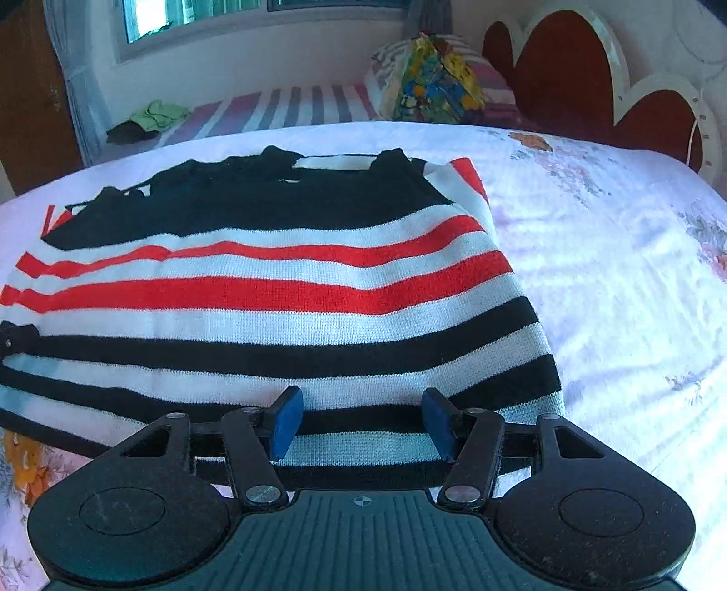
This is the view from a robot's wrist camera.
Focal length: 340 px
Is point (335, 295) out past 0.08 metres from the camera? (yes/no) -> Yes
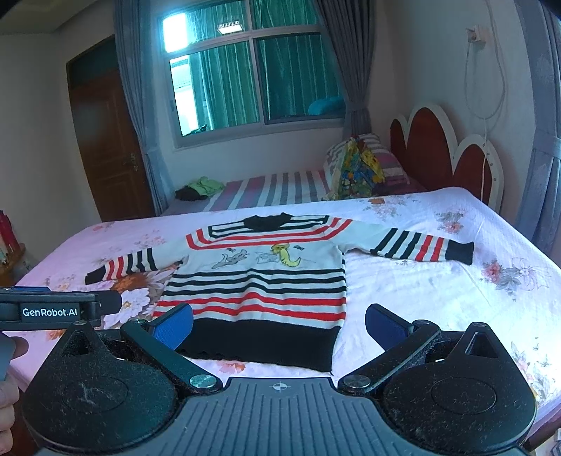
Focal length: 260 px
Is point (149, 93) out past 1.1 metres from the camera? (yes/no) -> Yes
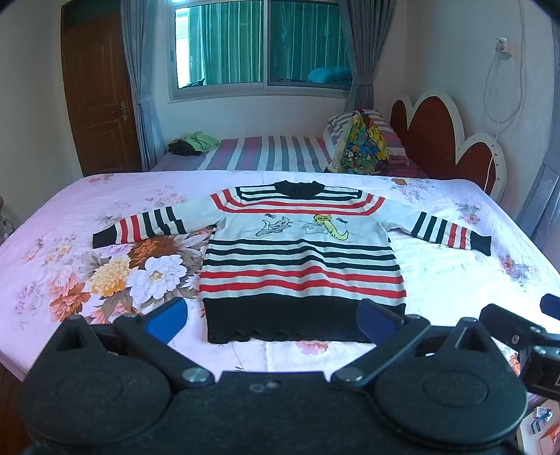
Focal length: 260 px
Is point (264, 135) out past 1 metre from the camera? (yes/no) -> Yes
